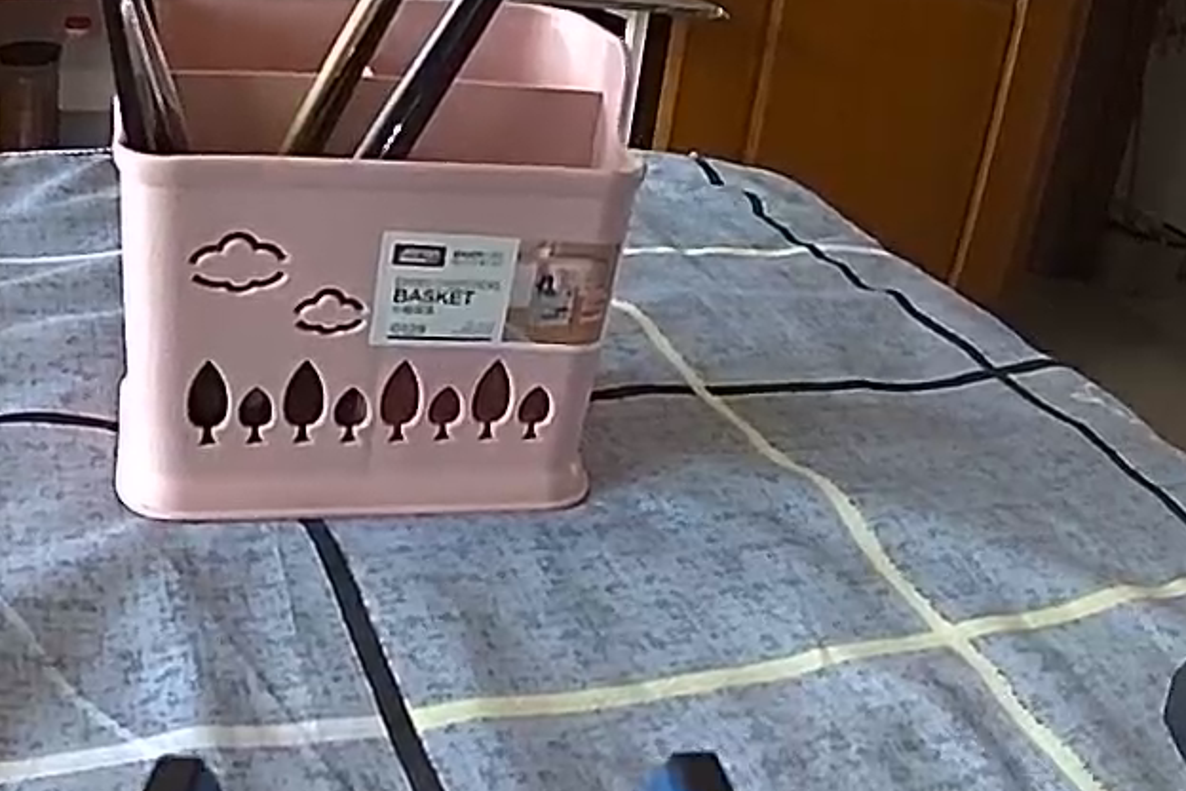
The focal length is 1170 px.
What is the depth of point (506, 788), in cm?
25.4
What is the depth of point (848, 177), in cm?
168.1
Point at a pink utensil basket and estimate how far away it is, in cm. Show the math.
Pixel: (344, 339)
Endpoints: (122, 254), (620, 254)
Size in the image = 620 − 122 = 498 px
True size ≈ 13.7 cm
Distance = focal length × true size ÷ size in the image = 1170 × 13.7 ÷ 498 = 32.2 cm
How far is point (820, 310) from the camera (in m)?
0.514
